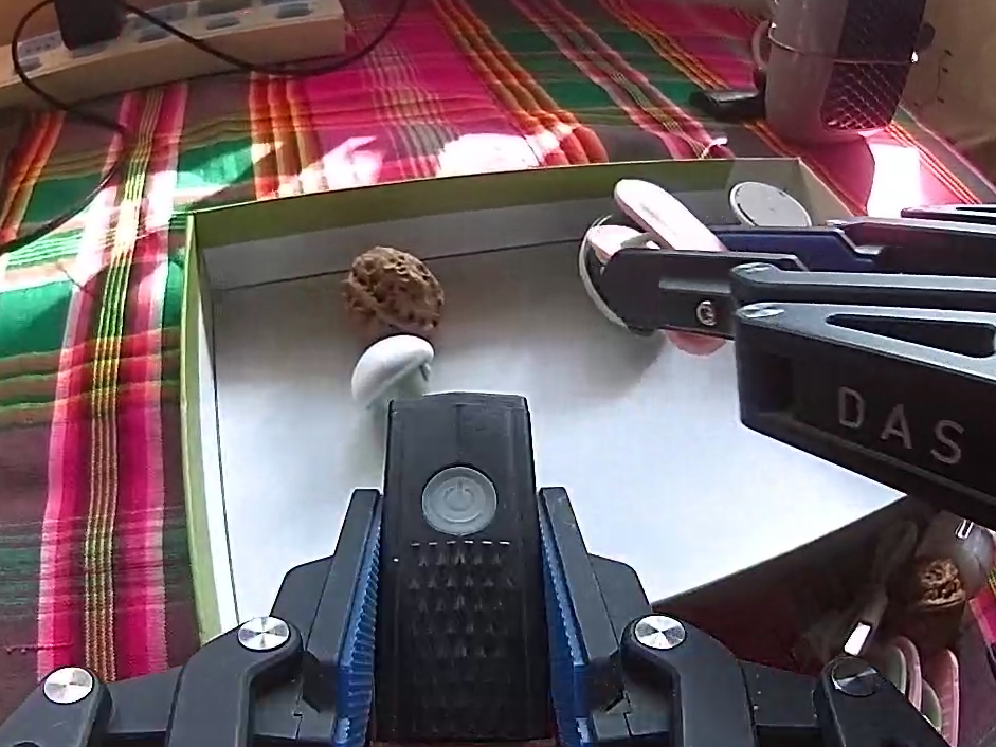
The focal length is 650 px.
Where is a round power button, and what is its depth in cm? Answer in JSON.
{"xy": [460, 500], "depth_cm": 10.8}
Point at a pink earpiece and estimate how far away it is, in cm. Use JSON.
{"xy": [947, 678], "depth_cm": 12.3}
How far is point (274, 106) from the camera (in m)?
0.305
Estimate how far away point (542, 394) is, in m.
0.198
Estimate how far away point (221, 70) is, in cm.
33.4
